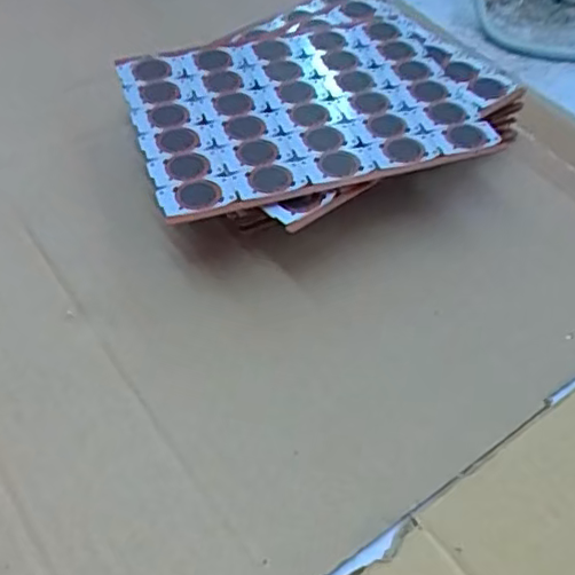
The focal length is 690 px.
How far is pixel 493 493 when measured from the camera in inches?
9.11

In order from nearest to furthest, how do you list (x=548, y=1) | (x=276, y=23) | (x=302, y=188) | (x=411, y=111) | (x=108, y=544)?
(x=108, y=544) < (x=302, y=188) < (x=411, y=111) < (x=276, y=23) < (x=548, y=1)

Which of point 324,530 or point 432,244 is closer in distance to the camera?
point 324,530

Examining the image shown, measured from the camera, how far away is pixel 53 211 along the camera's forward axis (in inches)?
12.11

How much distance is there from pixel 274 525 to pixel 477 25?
0.361 metres

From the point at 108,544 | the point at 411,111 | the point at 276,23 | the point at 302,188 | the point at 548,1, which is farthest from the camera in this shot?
the point at 548,1

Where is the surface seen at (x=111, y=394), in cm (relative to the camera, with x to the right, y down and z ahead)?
(-6.3, 3.9, 25.0)

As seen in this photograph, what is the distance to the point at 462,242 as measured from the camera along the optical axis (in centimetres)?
30.0

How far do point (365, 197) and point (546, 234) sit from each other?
0.083 m

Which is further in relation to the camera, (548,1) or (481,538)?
(548,1)

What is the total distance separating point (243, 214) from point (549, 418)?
14.2 cm

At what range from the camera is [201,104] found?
1.001 feet

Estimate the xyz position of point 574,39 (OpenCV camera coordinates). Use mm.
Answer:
(185, -160, 440)

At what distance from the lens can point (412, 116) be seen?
0.318 metres

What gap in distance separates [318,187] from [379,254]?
4.4 centimetres

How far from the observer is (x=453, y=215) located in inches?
12.12

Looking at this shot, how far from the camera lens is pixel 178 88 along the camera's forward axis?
313mm

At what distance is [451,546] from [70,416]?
137 millimetres

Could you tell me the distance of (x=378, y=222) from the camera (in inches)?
11.85

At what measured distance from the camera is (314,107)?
0.319 m

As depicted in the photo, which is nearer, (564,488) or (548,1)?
(564,488)

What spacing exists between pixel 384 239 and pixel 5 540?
0.186 meters

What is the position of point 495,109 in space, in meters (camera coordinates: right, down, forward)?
(0.101, -0.087, 0.333)
